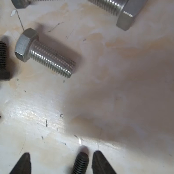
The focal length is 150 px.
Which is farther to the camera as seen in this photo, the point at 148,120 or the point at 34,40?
the point at 148,120

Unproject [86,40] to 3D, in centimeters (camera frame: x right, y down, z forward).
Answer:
(-0.2, -3.8, 12.8)

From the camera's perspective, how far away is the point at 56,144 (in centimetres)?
14.3

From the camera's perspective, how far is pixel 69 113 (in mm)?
138

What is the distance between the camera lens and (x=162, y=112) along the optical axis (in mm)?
134

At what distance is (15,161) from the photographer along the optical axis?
14.9 cm

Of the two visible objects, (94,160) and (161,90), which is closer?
(94,160)

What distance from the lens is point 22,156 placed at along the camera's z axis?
86mm

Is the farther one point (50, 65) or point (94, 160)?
point (50, 65)

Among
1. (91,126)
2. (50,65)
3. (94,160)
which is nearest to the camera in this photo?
(94,160)

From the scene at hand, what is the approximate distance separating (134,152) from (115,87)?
2.23 inches

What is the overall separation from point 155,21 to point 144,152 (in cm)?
10.3

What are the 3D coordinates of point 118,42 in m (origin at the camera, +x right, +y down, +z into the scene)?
(0.025, -0.035, 0.127)

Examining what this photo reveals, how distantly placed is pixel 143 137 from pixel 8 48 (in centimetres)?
14.5

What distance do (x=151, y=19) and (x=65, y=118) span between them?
4.18 inches

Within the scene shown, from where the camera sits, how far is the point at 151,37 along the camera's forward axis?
0.412ft

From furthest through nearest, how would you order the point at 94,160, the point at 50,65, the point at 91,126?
the point at 91,126 > the point at 50,65 > the point at 94,160

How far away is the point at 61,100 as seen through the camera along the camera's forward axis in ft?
0.45

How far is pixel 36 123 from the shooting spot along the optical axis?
0.14 m

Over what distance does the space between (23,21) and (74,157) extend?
5.10 inches

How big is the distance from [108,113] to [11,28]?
11.6cm

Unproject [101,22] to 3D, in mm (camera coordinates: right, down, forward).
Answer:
(12, -50, 125)

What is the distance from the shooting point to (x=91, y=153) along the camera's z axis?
143mm
